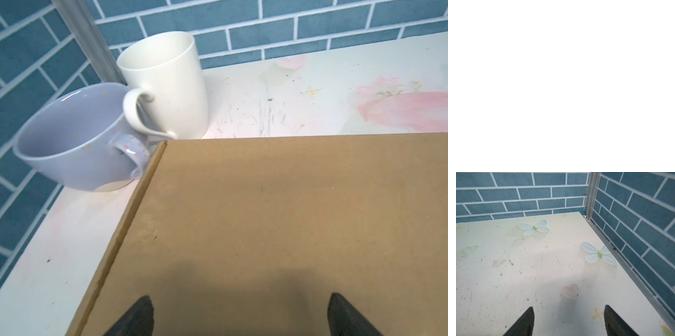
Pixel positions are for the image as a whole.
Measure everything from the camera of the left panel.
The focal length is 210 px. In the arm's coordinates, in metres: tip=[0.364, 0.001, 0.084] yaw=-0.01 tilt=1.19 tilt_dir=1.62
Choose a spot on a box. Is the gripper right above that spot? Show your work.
Box: at (305, 218)
Going straight down, the gripper lands at: (242, 316)
Offset right in the picture ≈ 0.042 m
Offset up in the picture ≈ 0.051 m
Picture right, in the arm's axes = (cos(yaw), sin(yaw)) = (cos(-0.01), sin(-0.01)) = (1.000, -0.010)
Picture up, in the arm's axes = (-sin(yaw), cos(yaw)) = (0.010, 1.000)
Move = offset right * picture right + offset up * picture up = 0.042 * (1.000, -0.010) + 0.051 * (0.010, 1.000) = (0.043, 0.051) m
Goal = tip + move = (0.364, 0.001) + (0.043, 0.051) = (0.407, 0.052) m
Distance to move = sqrt(0.043^2 + 0.051^2) = 0.067 m
Lined up (within 0.02 m)? 0.067 >= 0.02, so no
